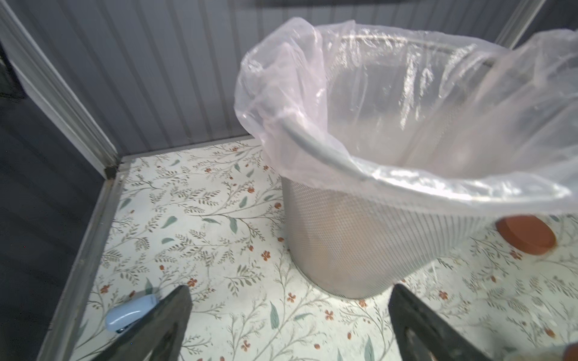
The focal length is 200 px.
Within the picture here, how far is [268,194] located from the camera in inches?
18.14

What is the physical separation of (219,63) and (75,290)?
1.627 ft

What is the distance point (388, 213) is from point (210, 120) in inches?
21.44

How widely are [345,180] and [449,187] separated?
0.05 metres

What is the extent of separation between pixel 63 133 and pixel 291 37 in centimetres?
56.2

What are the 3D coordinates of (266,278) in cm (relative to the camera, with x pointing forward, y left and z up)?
(34.7, 3.8, -15.8)

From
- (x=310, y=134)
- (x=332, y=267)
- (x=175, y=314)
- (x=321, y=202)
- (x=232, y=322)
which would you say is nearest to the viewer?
(x=175, y=314)

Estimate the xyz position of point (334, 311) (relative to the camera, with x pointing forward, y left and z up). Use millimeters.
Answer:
(316, -71, -193)

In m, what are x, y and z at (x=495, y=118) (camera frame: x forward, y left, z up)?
(0.194, -0.199, 0.055)

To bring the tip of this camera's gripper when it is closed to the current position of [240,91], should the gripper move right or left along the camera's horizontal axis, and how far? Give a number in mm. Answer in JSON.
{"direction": "left", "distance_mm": 42}

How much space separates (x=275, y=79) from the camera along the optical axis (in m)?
0.15

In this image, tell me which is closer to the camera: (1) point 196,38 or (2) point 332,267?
(2) point 332,267

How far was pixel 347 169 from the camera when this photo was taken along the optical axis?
11.5cm

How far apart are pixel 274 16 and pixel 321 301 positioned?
54.1cm

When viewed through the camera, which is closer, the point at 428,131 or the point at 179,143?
the point at 428,131

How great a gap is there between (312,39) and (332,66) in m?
0.08

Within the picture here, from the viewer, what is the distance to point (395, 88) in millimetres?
274

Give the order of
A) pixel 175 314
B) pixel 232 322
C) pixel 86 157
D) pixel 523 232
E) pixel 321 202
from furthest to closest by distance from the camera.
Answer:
pixel 86 157 → pixel 523 232 → pixel 232 322 → pixel 321 202 → pixel 175 314

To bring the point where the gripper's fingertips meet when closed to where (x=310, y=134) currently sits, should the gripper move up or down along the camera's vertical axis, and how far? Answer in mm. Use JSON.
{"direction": "up", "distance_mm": 77}

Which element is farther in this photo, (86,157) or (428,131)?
(86,157)

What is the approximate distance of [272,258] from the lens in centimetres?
36.8

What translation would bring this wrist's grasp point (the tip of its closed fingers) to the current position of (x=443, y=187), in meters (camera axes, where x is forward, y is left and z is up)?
(0.007, -0.078, 0.047)

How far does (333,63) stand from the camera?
0.28 meters

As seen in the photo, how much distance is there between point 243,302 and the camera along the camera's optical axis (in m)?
0.32

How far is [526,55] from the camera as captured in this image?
0.19 m

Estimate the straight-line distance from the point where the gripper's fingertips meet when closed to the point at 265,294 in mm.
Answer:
269

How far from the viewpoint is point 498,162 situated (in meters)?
0.18
